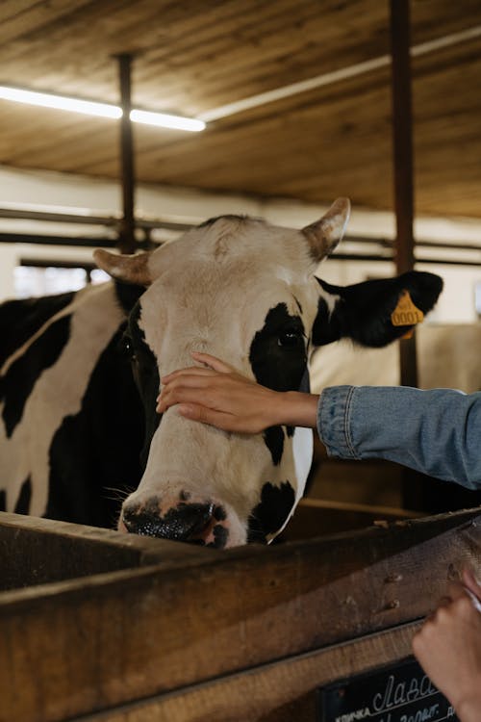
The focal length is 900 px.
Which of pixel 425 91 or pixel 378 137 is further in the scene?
pixel 378 137

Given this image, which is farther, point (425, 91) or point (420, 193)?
point (420, 193)

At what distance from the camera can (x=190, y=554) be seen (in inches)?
32.4

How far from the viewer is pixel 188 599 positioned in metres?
0.74

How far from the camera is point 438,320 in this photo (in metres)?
11.4

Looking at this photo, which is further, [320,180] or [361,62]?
[320,180]

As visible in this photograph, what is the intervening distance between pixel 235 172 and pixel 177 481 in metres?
6.10

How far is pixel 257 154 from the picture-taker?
655 centimetres

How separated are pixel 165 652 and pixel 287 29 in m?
3.47

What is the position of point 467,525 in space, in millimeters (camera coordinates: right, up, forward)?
(263, -191, 1044)

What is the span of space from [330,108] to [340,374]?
1.57m

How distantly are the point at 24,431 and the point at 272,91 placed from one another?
294 cm

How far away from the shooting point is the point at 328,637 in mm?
861

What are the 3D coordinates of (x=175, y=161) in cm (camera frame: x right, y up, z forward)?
(-49, 150, 674)

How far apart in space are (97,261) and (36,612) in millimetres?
1644

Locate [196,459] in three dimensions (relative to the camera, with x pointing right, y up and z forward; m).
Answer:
(-0.08, -0.17, 1.58)

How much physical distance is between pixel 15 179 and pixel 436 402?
6.93m

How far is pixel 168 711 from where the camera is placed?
2.38 feet

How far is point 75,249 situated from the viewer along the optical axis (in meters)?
8.48

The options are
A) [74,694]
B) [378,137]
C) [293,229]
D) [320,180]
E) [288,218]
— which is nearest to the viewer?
[74,694]

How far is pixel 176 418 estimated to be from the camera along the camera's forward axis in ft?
5.38

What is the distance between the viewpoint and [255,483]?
1.74 metres

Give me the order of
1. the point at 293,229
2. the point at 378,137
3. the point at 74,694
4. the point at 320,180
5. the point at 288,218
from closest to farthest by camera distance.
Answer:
the point at 74,694
the point at 293,229
the point at 378,137
the point at 320,180
the point at 288,218
